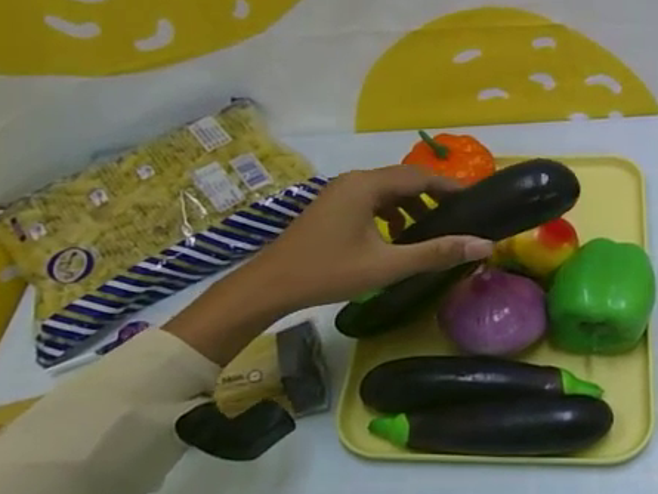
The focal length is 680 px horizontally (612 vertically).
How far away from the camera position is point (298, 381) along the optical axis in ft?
1.663

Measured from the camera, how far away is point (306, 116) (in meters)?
0.725

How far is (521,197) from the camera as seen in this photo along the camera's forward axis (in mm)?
382

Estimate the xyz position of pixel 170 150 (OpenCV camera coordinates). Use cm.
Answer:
(-13.1, -9.4, 68.0)

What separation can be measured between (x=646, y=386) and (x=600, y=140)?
0.284m

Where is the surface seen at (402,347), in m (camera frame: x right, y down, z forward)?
(0.053, 0.083, 0.515)

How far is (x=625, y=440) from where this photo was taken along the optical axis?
0.424 meters

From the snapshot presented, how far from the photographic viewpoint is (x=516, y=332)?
0.458 m

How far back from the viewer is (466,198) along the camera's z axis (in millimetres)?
391

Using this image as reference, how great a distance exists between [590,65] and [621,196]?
14.7 centimetres

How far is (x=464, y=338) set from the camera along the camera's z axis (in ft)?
1.533

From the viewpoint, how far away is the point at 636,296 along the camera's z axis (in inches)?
16.80

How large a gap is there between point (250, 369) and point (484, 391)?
166 millimetres

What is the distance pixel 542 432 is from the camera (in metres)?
0.440

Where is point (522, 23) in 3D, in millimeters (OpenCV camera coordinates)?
(162, -217, 578)

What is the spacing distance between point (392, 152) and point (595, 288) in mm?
308

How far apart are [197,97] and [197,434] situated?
1.384 feet
